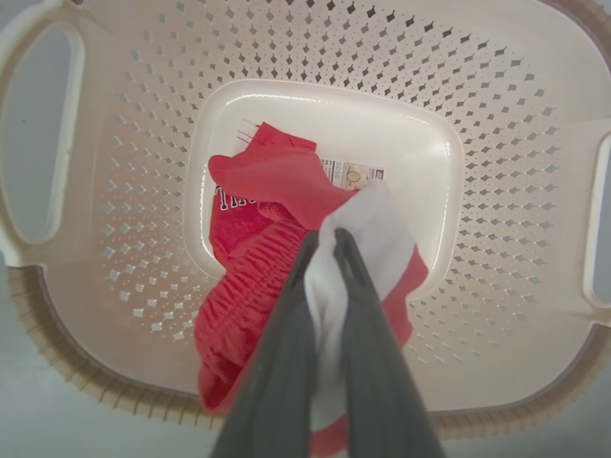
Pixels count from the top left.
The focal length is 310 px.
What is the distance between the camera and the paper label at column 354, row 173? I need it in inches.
11.4 inches
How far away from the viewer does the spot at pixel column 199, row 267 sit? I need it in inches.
9.6 inches
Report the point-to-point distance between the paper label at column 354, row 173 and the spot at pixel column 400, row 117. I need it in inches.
2.6 inches
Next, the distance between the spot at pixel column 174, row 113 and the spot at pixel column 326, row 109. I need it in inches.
5.2 inches
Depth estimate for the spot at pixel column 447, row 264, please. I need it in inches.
11.9 inches
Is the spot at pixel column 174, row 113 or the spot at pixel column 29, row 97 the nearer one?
The spot at pixel column 174, row 113
